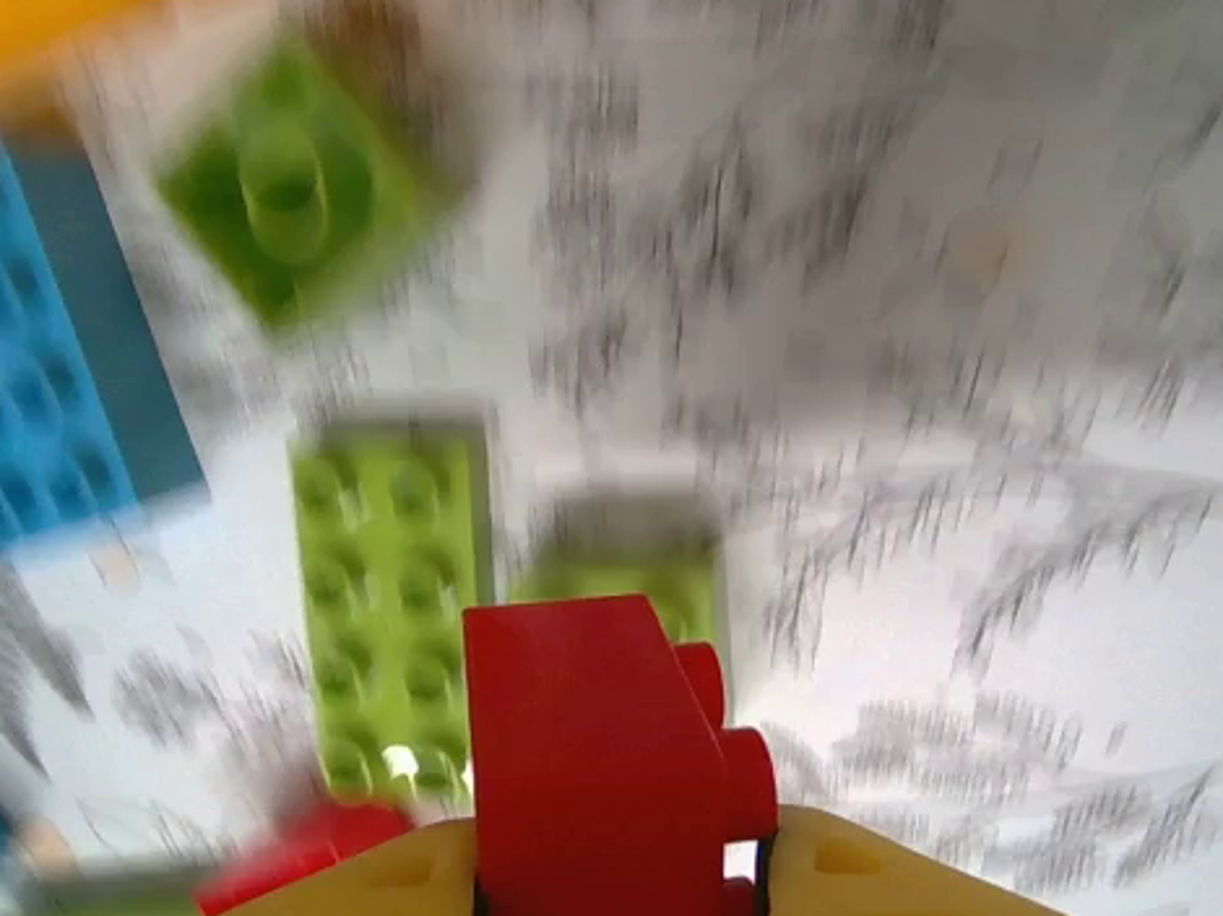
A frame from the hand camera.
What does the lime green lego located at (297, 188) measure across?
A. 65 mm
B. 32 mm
B
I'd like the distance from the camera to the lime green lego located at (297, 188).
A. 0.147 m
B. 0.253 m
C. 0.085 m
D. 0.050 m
A
